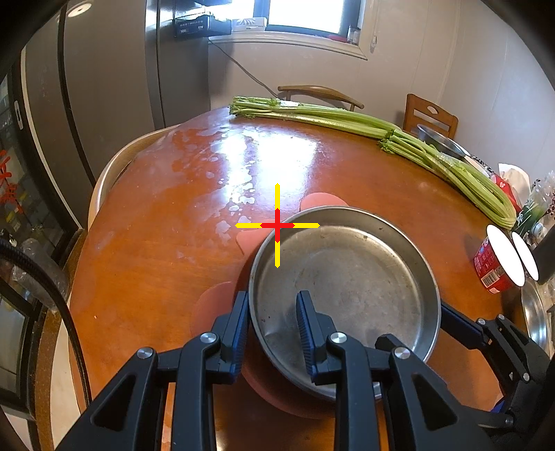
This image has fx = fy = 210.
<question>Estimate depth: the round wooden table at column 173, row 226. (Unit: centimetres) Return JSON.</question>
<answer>{"estimate_cm": 20.8}</answer>
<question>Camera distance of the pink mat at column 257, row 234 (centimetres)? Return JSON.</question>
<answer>{"estimate_cm": 21.1}</answer>
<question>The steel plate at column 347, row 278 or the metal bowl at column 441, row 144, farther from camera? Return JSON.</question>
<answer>{"estimate": "metal bowl"}</answer>
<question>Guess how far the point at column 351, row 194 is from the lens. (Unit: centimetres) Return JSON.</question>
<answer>{"estimate_cm": 27.1}</answer>
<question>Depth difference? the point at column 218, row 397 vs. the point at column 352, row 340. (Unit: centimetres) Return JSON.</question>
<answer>{"estimate_cm": 4.0}</answer>
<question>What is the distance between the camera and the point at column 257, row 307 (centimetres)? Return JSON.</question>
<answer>{"estimate_cm": 12.4}</answer>
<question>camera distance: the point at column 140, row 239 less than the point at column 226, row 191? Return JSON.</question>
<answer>{"estimate": true}</answer>
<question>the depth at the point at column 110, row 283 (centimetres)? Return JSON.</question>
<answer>{"estimate_cm": 15.6}</answer>
